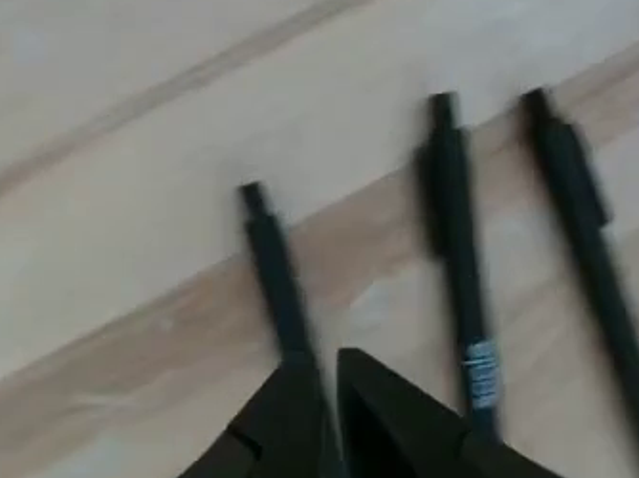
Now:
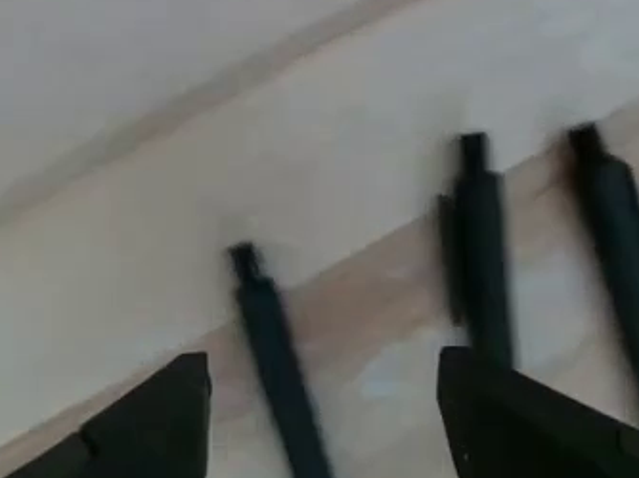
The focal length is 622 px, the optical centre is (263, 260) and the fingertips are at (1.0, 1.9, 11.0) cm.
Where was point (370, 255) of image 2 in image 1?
[360, 198]
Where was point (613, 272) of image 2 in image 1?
[567, 215]
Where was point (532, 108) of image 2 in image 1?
[493, 77]
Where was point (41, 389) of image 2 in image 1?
[78, 308]
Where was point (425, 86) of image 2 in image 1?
[403, 55]
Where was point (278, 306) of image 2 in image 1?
[280, 241]
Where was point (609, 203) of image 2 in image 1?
[559, 154]
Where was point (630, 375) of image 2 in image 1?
[590, 311]
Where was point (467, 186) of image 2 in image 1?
[440, 137]
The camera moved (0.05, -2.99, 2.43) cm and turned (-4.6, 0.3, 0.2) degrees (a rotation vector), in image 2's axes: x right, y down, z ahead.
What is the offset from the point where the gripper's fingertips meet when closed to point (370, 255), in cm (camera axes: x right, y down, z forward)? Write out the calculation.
In image 1: (360, 198)
Lens distortion: small
With the camera's turn undone = (360, 198) rotated by (4.6, -0.3, -0.2) degrees = (357, 147)
Disparity in y = 147 - 255 = -108 px
Pixels from centre = 147 - 260 = -113 px
Depth = (focal length × move down - pixels from centre × move ahead) / disparity = (622 × (-2.99) - (-113) × 2.43) / (-108) = (-1859.78 - (-274.59)) / (-108) = -1585.19 / (-108) = 14.7 cm
Right of the camera = (x - centre x) × depth / focal length = (370 - 263) × 14.7 / 622 = 2.5 cm
Down from the camera = (y - centre y) × depth / focal length = (255 - 260) × 14.7 / 622 = -0.1 cm
From the fingertips = (right, down, depth) - fingertips = (2.5, -0.1, 14.7) - (1.0, 1.9, 11.0) = (1.5, -2.0, 3.7) cm
Is that point where the fingertips would close? no
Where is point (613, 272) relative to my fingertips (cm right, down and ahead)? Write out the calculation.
In image 1: (567, 215)
Lens distortion: small
With the camera's turn undone = (567, 215) rotated by (4.6, -0.3, -0.2) degrees = (565, 164)
Disparity in y = 164 - 272 = -108 px
Pixels from centre = 164 - 260 = -96 px
Depth = (focal length × move down - pixels from centre × move ahead) / disparity = (622 × (-2.99) - (-96) × 2.43) / (-108) = (-1859.78 - (-233.28)) / (-108) = -1626.5 / (-108) = 15.1 cm
Right of the camera = (x - centre x) × depth / focal length = (613 - 263) × 15.1 / 622 = 8.5 cm
Down from the camera = (y - centre y) × depth / focal length = (272 - 260) × 15.1 / 622 = 0.3 cm
From the fingertips = (right, down, depth) - fingertips = (8.5, 0.3, 15.1) - (1.0, 1.9, 11.0) = (7.5, -1.6, 4.1) cm
Is that point where the fingertips would close? no
